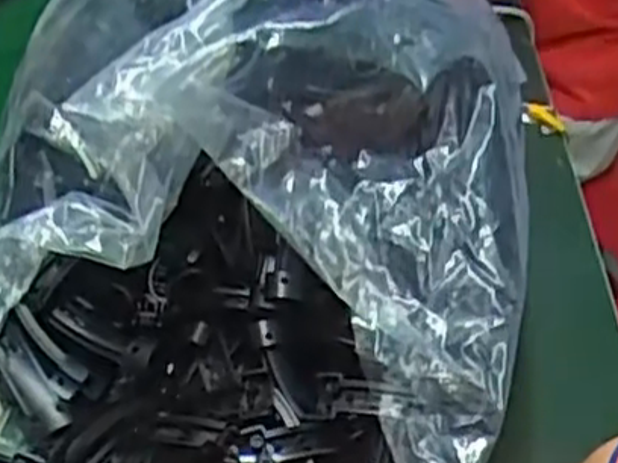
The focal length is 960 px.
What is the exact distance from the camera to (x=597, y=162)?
1.355 meters

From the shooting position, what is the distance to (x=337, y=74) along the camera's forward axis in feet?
1.638

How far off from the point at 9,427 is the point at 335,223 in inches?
7.74

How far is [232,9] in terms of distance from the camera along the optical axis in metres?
0.511

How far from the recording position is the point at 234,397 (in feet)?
1.574

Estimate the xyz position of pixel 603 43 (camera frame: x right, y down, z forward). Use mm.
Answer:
(364, -232, 1193)

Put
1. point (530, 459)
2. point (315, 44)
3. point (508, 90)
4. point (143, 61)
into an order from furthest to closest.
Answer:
point (530, 459), point (508, 90), point (315, 44), point (143, 61)

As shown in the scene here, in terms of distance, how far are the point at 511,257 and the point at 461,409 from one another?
0.100 m

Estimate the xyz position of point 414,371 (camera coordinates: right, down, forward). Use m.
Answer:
(0.051, 0.068, 0.462)

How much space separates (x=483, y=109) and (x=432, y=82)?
36 millimetres

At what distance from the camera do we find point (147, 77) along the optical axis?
44.9cm

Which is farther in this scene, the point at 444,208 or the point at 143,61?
the point at 444,208

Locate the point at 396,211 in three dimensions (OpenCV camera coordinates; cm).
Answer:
(4.6, -1.1, 50.3)

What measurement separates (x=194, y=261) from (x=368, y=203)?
97 millimetres

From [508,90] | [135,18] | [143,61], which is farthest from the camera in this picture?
[508,90]

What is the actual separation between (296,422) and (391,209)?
123 mm

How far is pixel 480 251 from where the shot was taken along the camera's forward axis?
0.490 m

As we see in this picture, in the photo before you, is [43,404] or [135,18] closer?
[43,404]

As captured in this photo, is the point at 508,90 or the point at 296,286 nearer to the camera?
the point at 296,286

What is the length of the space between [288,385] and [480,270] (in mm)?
114

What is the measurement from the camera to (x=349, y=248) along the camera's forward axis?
1.628 feet

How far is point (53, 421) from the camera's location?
18.80 inches

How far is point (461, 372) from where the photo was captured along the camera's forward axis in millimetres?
460
